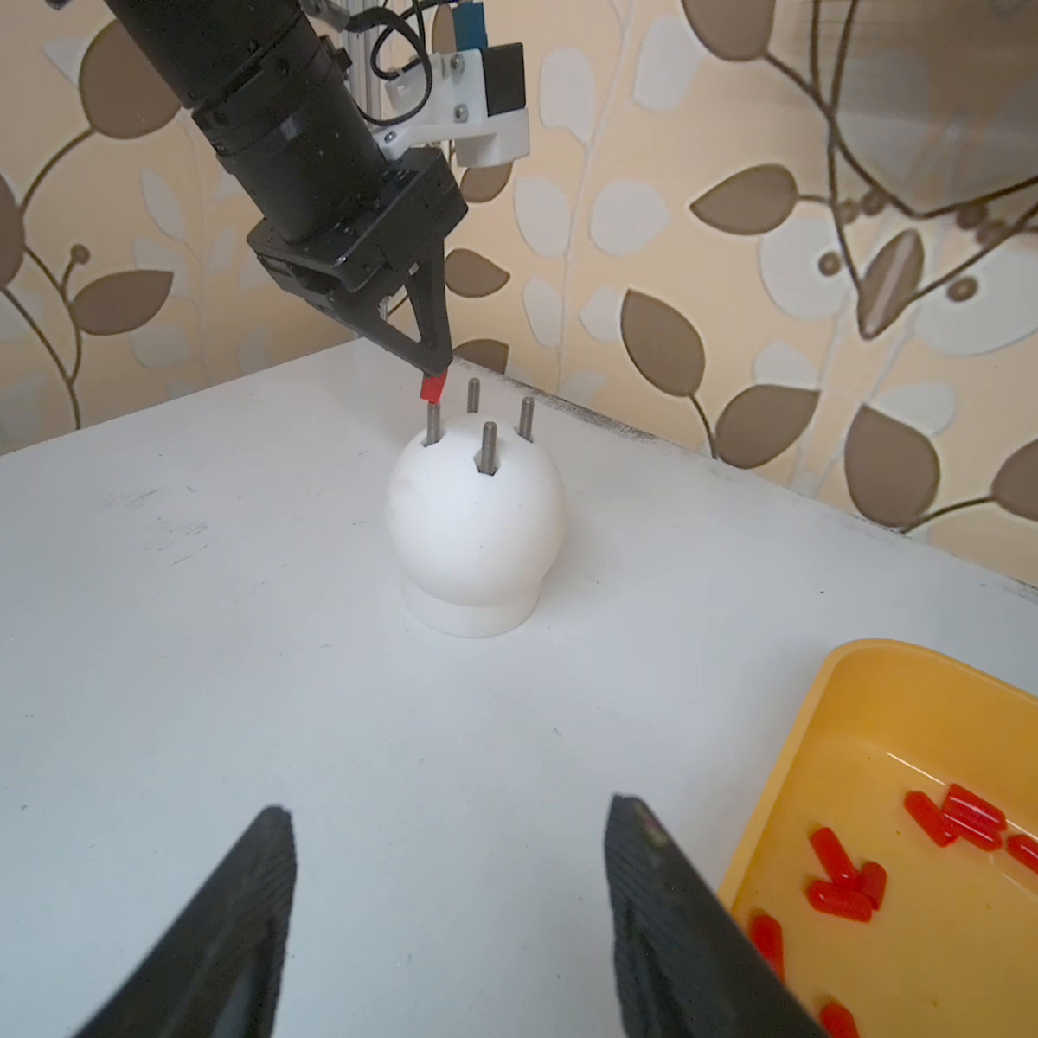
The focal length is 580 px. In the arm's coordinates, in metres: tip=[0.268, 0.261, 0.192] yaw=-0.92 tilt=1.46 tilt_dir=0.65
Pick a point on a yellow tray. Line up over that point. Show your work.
Yellow tray: pixel (975, 957)
Where the gripper would land: below the picture
Offset right in the picture ~ 0.224 m
Offset up in the picture ~ 0.060 m
Picture right, in the arm's axes = (cos(yaw), sin(yaw)) = (cos(-0.92), sin(-0.92)) = (0.606, -0.796)
Picture up, in the arm's axes = (-sin(yaw), cos(yaw)) = (0.796, 0.606)
Move = offset right * picture right + offset up * picture up = 0.224 * (0.606, -0.796) + 0.060 * (0.796, 0.606) = (0.184, -0.142) m
Target = tip + move = (0.268, 0.261) + (0.184, -0.142) = (0.452, 0.119) m
Distance to move = sqrt(0.184**2 + (-0.142)**2) = 0.232 m
Already lined up (within 0.02 m)? 0.232 >= 0.02, so no
